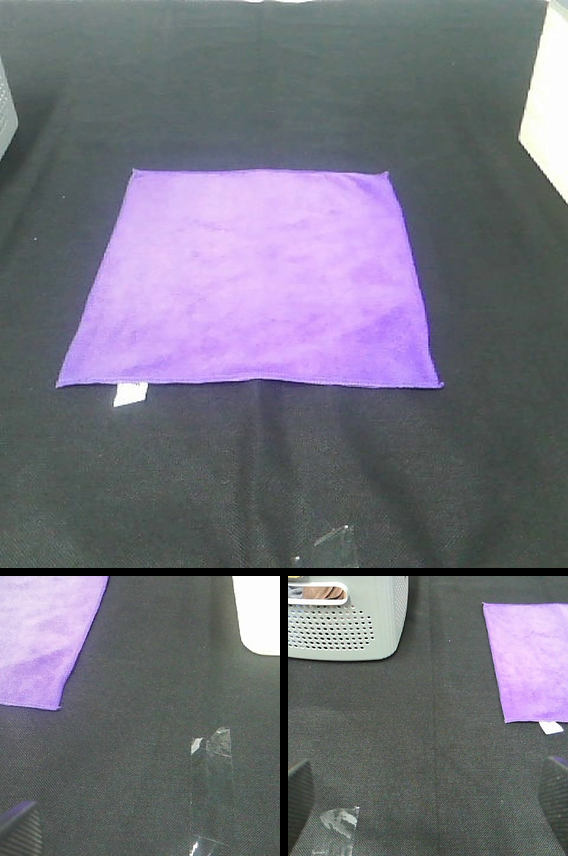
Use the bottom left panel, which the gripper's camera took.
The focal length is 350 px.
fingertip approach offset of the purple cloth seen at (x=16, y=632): 37.7 cm
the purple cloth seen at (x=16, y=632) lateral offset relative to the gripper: 19.2 cm left
